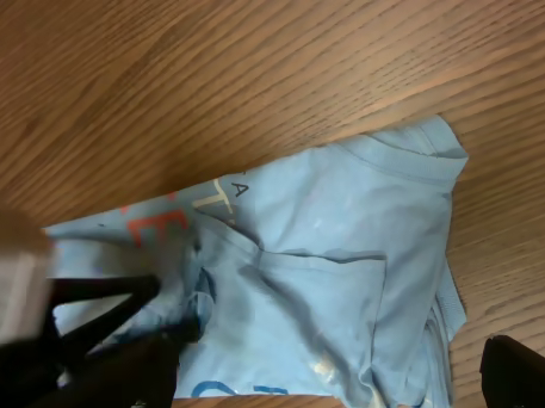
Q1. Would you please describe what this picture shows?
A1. A crumpled light blue garment, likely a shirt, with printed lettering lies on a brown wood-grain surface, with dark gripper parts visible at the edges of the view.

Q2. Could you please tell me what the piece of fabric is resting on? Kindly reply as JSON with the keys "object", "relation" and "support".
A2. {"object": "light blue fabric", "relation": "on", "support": "brown wood-grain surface"}

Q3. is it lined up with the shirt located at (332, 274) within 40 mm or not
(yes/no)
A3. No.

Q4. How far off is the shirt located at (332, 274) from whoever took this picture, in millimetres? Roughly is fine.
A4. 287 mm.

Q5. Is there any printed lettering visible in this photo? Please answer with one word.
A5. Yes

